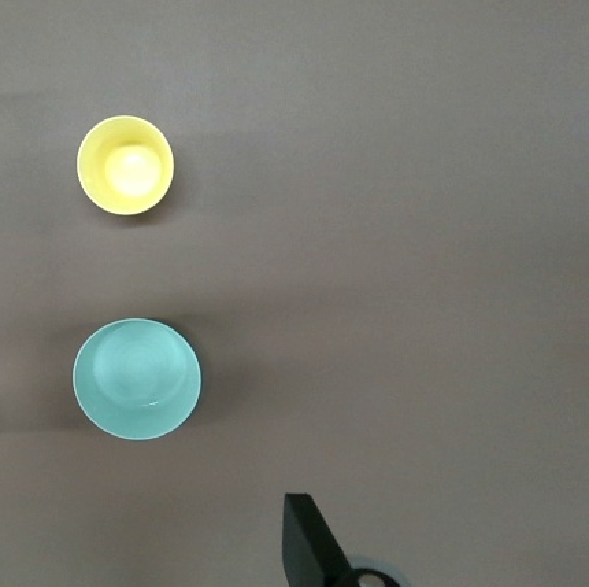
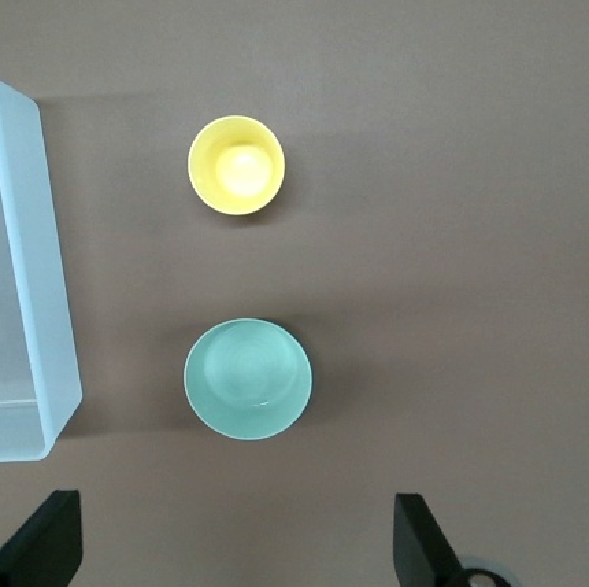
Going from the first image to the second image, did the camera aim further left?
yes

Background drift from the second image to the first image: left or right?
left

